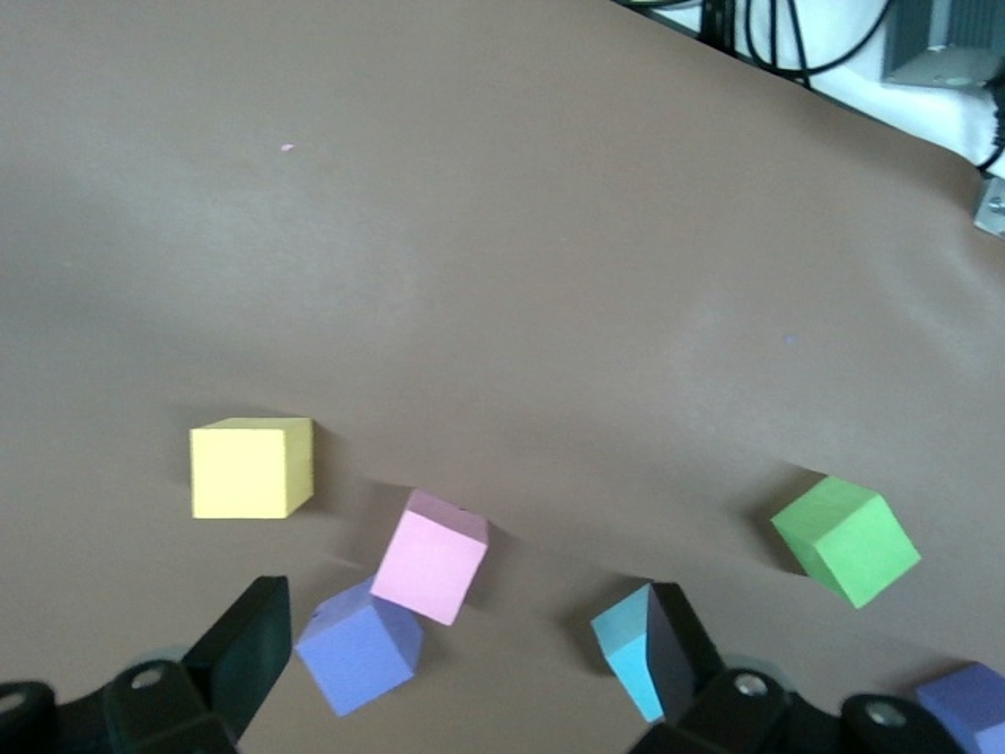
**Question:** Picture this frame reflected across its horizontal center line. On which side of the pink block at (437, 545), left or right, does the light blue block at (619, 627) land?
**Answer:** Right.

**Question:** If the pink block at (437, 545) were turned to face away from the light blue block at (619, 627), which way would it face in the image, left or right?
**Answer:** Left.

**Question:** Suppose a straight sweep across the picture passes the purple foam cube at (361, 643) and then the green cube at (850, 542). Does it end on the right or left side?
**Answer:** Right.

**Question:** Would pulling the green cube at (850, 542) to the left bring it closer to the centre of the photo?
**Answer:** Yes.

